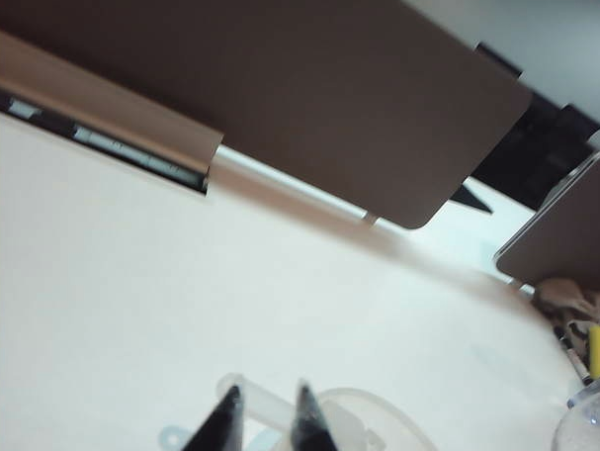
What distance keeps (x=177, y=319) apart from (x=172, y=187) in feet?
0.727

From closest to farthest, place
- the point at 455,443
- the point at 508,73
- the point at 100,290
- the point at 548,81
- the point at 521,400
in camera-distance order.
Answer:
the point at 100,290 → the point at 455,443 → the point at 521,400 → the point at 508,73 → the point at 548,81

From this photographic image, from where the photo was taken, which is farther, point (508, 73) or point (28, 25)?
point (508, 73)

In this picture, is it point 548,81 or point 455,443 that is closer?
point 455,443

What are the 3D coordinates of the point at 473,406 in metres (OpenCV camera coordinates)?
(0.221, 0.230, 0.567)

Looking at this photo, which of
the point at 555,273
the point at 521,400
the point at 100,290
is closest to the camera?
the point at 100,290

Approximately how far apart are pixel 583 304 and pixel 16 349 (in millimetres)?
960

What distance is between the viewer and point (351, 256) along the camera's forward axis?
27.69 inches

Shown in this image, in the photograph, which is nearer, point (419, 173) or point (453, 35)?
point (453, 35)

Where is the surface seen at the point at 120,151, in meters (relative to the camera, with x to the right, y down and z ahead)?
(-0.235, -0.096, 0.596)

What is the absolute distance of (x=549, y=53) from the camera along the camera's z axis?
11.887ft

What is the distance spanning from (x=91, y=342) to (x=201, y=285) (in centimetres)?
13.3

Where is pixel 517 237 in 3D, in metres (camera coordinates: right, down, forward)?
(0.444, 0.025, 0.906)

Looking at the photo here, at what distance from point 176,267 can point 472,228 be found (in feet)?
2.934

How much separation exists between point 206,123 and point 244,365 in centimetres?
39.1

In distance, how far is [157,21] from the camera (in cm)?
59.0

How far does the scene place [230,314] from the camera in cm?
47.2

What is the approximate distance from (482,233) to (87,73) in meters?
0.984

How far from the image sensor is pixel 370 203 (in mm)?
802

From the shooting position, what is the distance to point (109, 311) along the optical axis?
0.399 m

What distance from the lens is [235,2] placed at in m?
0.585

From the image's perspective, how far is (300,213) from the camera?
72.6cm

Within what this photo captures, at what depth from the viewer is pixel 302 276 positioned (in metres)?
0.593
